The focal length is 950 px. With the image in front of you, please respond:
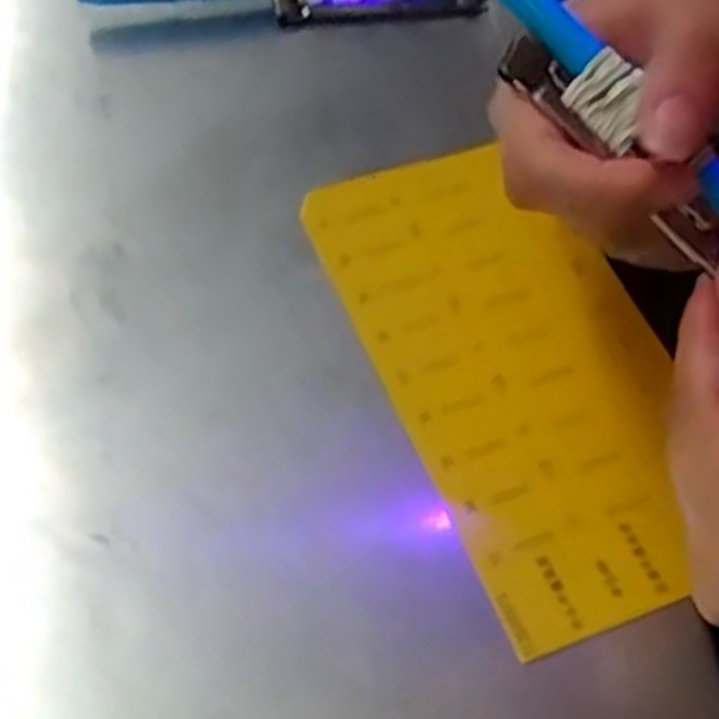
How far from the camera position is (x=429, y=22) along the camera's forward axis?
1.394 ft

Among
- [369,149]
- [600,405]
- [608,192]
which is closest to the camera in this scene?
[608,192]

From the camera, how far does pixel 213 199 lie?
14.35 inches

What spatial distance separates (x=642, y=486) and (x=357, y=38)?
9.07 inches

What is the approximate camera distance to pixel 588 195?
24.1 centimetres

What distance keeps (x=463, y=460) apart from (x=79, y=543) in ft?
0.39

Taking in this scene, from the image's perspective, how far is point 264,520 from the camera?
0.952ft

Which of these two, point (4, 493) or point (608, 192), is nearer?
point (608, 192)

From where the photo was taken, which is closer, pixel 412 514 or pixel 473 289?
pixel 412 514

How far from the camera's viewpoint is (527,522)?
0.29 meters

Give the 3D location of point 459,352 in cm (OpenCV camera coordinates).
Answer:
(3.5, -0.2, 32.8)

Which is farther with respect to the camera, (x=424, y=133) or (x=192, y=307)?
(x=424, y=133)

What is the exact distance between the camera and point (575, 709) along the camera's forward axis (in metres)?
0.26

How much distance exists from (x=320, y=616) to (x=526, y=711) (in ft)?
0.22

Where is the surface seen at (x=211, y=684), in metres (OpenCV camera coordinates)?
(-0.042, 0.092, 0.260)

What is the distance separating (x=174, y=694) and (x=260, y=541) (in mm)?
52

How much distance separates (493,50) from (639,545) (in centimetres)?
23.9

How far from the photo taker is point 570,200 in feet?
0.80

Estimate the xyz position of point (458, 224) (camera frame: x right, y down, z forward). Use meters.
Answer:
(0.037, -0.049, 0.363)

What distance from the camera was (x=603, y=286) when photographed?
34.5 centimetres

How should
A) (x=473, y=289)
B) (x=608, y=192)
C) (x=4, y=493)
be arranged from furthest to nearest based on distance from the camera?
(x=473, y=289), (x=4, y=493), (x=608, y=192)

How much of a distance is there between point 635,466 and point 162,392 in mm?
154

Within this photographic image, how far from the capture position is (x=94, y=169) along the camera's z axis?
362 mm
